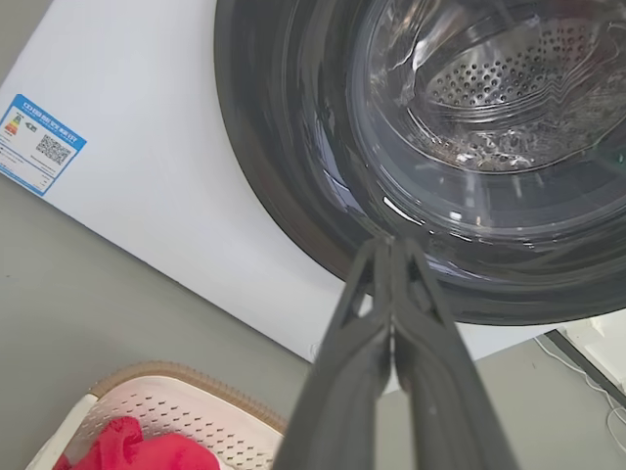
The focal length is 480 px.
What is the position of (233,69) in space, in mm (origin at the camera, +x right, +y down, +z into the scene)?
(-60, -124, 355)

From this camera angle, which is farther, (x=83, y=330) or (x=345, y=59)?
(x=83, y=330)

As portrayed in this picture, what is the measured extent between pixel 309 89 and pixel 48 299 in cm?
33.5

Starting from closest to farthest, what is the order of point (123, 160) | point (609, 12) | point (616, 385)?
point (609, 12) → point (123, 160) → point (616, 385)

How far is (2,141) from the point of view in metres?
0.472

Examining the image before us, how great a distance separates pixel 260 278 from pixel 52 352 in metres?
0.201

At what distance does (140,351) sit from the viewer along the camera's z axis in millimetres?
541

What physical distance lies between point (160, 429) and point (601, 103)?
0.488 metres

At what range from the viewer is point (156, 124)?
0.430 m

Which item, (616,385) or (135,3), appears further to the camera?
(616,385)

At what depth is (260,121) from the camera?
38.3 cm

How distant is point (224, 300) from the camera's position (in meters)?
0.594

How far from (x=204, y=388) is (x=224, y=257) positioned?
0.469 ft

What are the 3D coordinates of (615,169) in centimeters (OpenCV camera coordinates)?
(28.4, -5.9, 40.3)

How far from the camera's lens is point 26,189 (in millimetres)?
536

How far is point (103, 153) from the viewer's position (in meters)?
0.463

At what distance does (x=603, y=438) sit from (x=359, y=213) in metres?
1.200

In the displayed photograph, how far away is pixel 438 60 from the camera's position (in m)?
0.382

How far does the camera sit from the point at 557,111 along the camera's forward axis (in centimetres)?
40.2

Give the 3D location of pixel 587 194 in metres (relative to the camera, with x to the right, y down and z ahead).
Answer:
(0.265, -0.038, 0.424)

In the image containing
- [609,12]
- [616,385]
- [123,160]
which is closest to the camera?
[609,12]

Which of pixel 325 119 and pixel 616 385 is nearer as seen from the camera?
pixel 325 119

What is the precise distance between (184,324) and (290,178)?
261 mm
